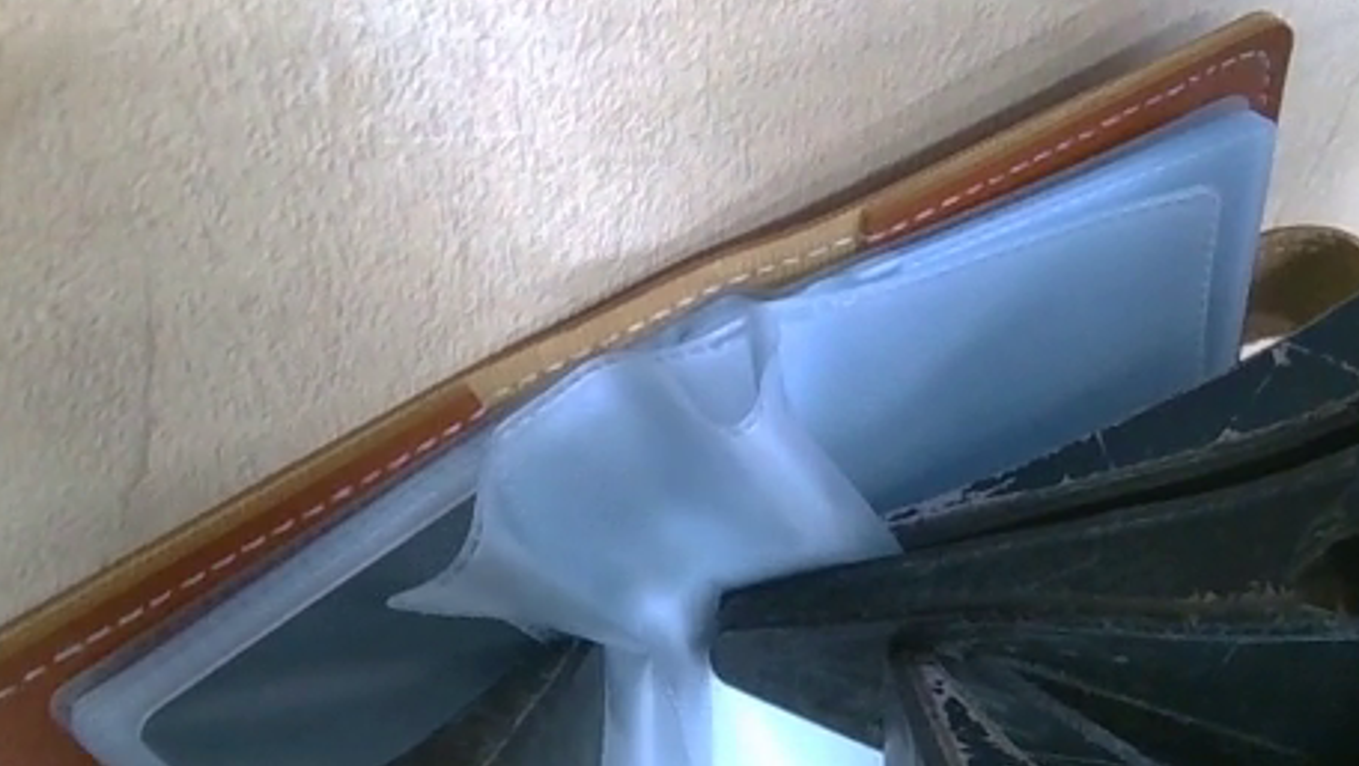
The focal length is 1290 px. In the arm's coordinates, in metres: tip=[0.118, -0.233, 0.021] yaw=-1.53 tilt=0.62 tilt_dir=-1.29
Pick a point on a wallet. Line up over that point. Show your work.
Wallet: pixel (227, 675)
Going straight down, the gripper lands at: (698, 622)
Gap right in the image ≈ -0.049 m
Gap up in the image ≈ 0.019 m (measured parallel to the ground, though from here the point appears below the landing spot)
Image right, in the arm's axes = (cos(yaw), sin(yaw)) = (cos(-1.53), sin(-1.53)) = (0.041, -0.999)
Image up, in the arm's axes = (-sin(yaw), cos(yaw)) = (0.999, 0.041)
Move = gap right × image right + gap up × image up = -0.049 × (0.041, -0.999) + 0.019 × (0.999, 0.041) = (0.017, 0.050) m
Goal = tip + move = (0.118, -0.233) + (0.017, 0.050) = (0.135, -0.183) m
Length of the move = √(0.017² + 0.050²) = 0.053 m
Lined up to begin with (within 0.02 m)? 0.053 ≥ 0.02, so no
